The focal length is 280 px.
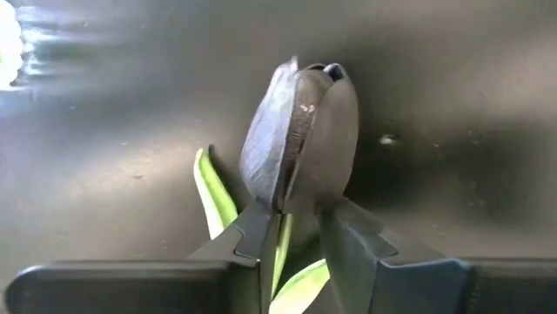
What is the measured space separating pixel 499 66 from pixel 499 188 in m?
0.040

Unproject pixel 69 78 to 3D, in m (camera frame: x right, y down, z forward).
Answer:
(-0.098, -0.036, 0.132)

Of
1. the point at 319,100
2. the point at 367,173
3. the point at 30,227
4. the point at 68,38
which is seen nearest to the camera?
the point at 319,100

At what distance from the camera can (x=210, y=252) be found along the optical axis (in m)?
0.061

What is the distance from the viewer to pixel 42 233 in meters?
0.175

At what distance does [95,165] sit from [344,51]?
0.132 meters

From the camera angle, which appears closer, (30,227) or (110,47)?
(110,47)

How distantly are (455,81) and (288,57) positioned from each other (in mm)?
54

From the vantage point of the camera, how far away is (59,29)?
0.125m

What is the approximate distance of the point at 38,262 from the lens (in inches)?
7.32

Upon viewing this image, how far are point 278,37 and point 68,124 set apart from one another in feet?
0.382

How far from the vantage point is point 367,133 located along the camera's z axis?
3.96 inches

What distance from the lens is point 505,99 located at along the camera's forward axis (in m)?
0.086

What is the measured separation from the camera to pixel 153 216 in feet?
0.468

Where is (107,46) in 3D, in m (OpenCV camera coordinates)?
(-0.073, -0.046, 0.121)

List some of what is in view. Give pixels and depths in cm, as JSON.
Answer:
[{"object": "bench", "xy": [452, 104], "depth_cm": 9.0}, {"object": "dark tulip", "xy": [299, 139], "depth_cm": 8.1}]

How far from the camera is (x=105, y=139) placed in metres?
0.137

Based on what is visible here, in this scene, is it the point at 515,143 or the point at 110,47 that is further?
the point at 110,47
